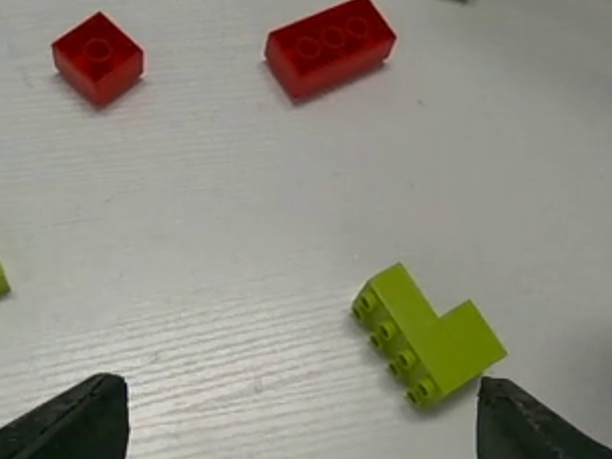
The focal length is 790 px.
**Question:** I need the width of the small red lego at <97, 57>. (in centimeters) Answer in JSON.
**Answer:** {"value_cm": 3.8}

